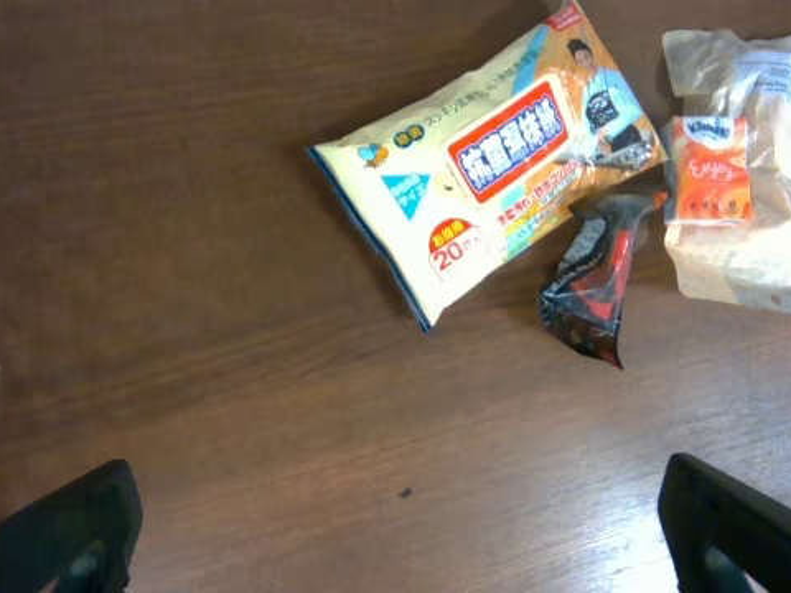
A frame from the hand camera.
How far are you from the packet at column 458, row 175? Measure from the fingertips. Give it in mm. Write numbers in words. Answer: two hundred sixty-eight millimetres
